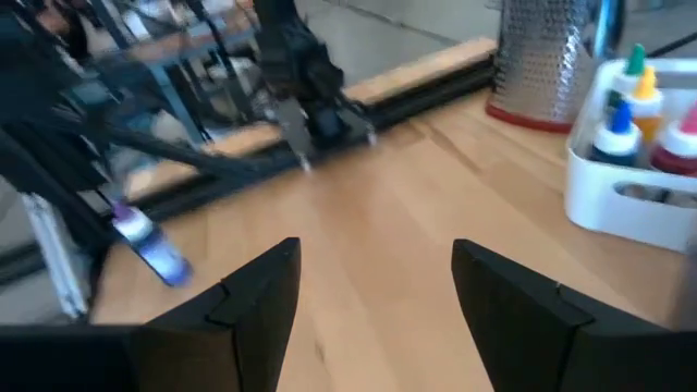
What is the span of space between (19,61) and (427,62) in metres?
0.618

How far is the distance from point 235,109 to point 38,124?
2.243m

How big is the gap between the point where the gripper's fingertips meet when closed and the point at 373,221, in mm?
300

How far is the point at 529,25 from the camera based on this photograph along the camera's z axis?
41.9 cm

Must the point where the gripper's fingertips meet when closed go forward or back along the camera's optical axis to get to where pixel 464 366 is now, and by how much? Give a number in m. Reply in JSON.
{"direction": "forward", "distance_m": 0.159}

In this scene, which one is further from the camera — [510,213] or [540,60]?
[540,60]

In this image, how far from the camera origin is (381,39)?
3.161 metres

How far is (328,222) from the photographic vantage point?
0.424 m

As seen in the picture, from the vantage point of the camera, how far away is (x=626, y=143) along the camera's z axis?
0.273m

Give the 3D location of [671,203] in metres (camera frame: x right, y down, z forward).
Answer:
(0.249, 0.007, 0.269)

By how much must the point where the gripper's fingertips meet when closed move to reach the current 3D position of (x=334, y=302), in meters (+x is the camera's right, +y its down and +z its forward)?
(-0.022, 0.085, 0.230)

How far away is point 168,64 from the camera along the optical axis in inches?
61.93

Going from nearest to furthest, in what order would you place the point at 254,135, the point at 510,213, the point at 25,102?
the point at 25,102, the point at 510,213, the point at 254,135

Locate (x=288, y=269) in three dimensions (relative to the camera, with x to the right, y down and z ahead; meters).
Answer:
(-0.015, 0.019, 0.088)

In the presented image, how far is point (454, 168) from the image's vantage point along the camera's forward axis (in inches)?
17.48

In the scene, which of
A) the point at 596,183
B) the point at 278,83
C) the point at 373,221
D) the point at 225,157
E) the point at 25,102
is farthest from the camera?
the point at 225,157

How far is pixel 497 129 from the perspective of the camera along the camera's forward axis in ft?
1.589

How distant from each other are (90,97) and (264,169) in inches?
9.50

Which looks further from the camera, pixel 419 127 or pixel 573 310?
pixel 419 127

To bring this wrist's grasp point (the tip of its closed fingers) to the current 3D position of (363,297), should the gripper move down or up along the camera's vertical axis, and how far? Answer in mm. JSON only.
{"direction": "down", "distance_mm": 80}

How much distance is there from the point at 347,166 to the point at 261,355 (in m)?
0.437

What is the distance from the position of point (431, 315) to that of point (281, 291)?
0.828 ft

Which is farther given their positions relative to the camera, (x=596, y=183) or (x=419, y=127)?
(x=419, y=127)

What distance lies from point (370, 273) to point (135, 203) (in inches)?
15.15

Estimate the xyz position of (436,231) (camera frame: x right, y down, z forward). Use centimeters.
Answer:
(9.5, 4.0, 37.5)

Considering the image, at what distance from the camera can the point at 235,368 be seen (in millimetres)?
60

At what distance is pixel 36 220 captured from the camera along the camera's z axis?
417 mm
